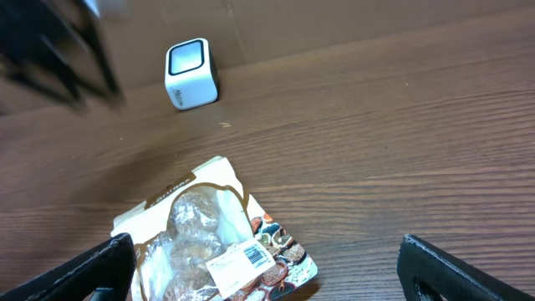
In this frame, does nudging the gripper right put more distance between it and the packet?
Yes.
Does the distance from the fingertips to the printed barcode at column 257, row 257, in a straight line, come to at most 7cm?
No.
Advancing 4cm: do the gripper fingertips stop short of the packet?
Yes.
